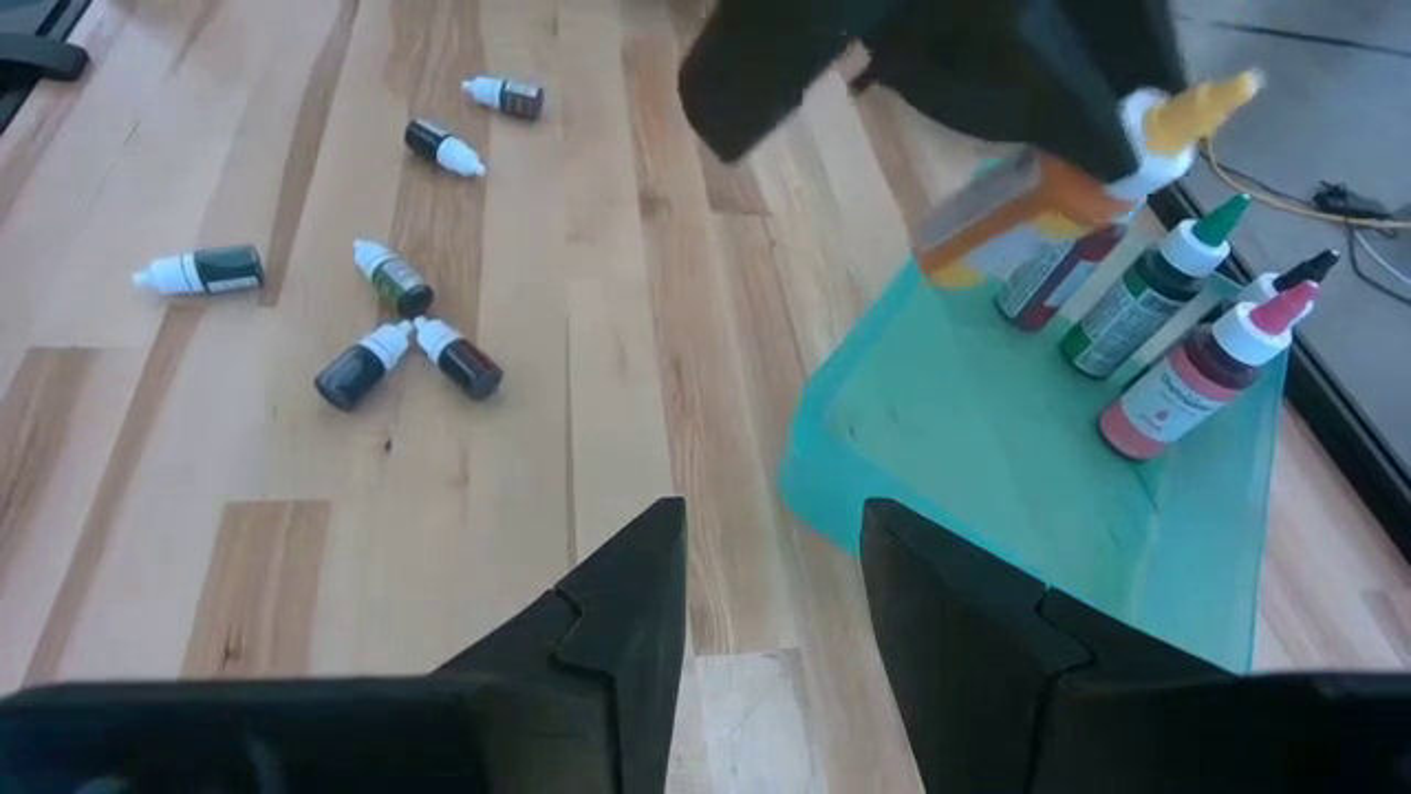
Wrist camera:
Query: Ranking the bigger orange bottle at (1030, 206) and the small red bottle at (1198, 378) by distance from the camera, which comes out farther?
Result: The small red bottle.
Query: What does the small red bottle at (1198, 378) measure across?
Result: 3.3 cm.
